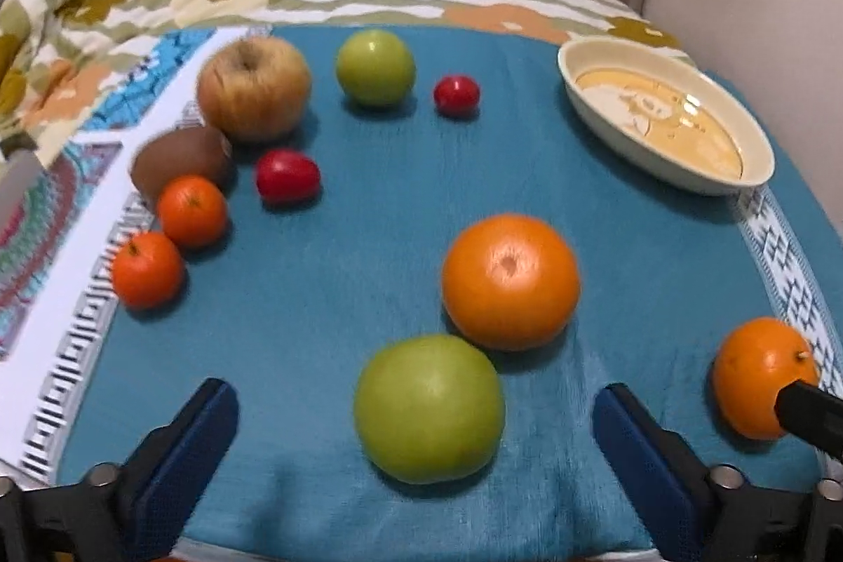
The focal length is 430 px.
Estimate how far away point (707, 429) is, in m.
0.162
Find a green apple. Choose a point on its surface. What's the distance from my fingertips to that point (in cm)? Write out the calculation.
Where the fingertips would meet: pixel (416, 375), depth: about 13.1 cm
Green apple: pixel (429, 408), depth: about 12.3 cm
Forward = object depth - fingertip depth = 12.3 - 13.1 = -0.8 cm
Right of the fingertips: about 0.4 cm
Down from the fingertips: about 0.9 cm
Total distance = sqrt(forward^2 + right^2 + down^2) = sqrt((-0.8)^2 + 0.4^2 + 0.9^2) = 1.3 cm
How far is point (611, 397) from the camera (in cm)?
10.0
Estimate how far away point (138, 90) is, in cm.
29.7
